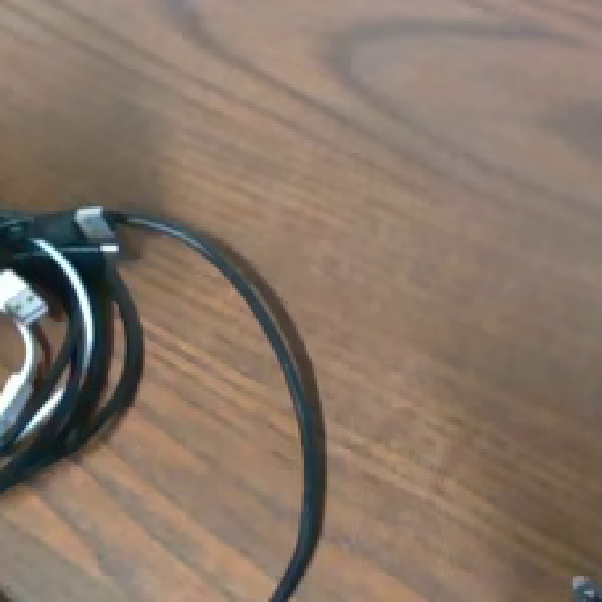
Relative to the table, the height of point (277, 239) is 0 in.
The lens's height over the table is 11 in.
